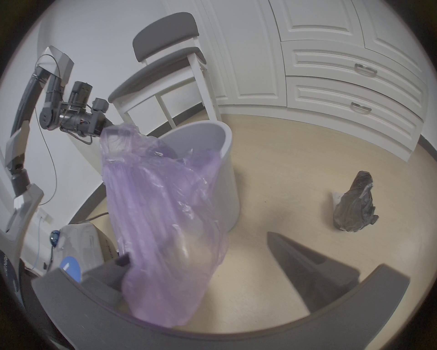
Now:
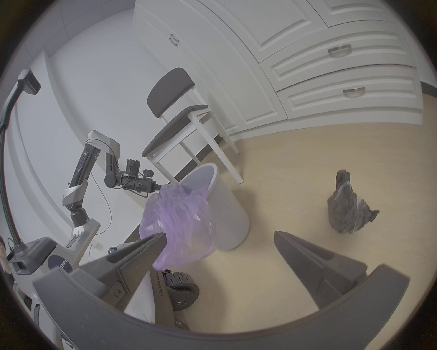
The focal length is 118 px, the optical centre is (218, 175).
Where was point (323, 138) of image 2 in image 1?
[318, 137]
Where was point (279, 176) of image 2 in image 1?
[272, 161]
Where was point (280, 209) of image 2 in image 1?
[275, 196]
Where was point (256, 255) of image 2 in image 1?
[248, 246]
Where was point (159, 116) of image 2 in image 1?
[141, 60]
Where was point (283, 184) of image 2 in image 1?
[277, 170]
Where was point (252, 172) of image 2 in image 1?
[240, 149]
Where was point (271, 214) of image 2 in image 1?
[265, 200]
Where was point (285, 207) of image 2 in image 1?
[281, 195]
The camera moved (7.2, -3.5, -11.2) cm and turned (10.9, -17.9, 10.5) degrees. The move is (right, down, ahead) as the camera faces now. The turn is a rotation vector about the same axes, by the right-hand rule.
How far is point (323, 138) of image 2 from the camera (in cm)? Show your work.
Same point in image 1: (318, 137)
Lens distortion: too large to triangulate
Depth by eye ≈ 43.6 cm
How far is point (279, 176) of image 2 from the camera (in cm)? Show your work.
Same point in image 1: (272, 161)
Lens distortion: small
Without the rotation = (272, 161) rotated by (-10.9, 17.9, -10.5) degrees = (322, 167)
Shift in x = 322 − 279 = 43 px
Pixels from centre = 322 − 218 = 104 px
Depth = (focal length × move right − pixels from centre × move ahead) ÷ shift = (118 × 7.2 − 104 × (-11.2)) ÷ 43 = (849.6 − (-1164.8)) ÷ 43 = 2014.4 ÷ 43 = 46.8 cm
